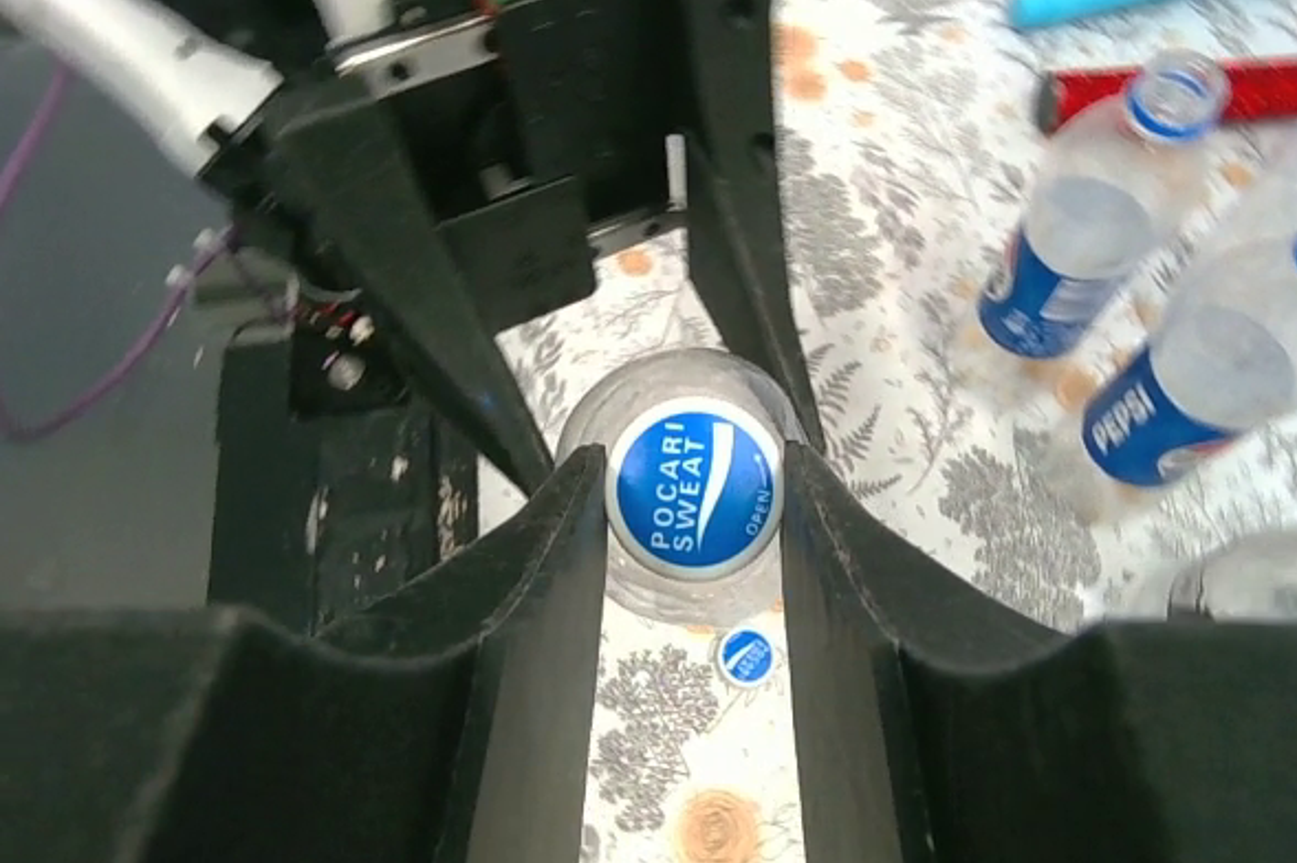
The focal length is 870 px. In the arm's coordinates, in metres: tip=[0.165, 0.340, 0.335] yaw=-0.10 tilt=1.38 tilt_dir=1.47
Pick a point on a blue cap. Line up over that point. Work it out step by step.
Blue cap: pixel (692, 465)
Where the gripper would land: (697, 464)
Gap right in the picture: about -0.001 m
Gap up in the picture: about -0.004 m
Picture right, in the arm's axes = (cos(yaw), sin(yaw)) = (cos(-0.10), sin(-0.10)) = (0.995, -0.100)
Picture up, in the arm's axes = (-sin(yaw), cos(yaw)) = (0.100, 0.995)
Move = gap right * picture right + gap up * picture up = -0.001 * (0.995, -0.100) + (-0.004) * (0.100, 0.995) = (-0.001, -0.004) m
New position = tip + move = (0.165, 0.340) + (-0.001, -0.004) = (0.164, 0.336) m
Length of the move = sqrt((-0.001)^2 + (-0.004)^2) = 0.004 m
Lined up before the move (within 0.02 m)? 0.004 < 0.02, so yes
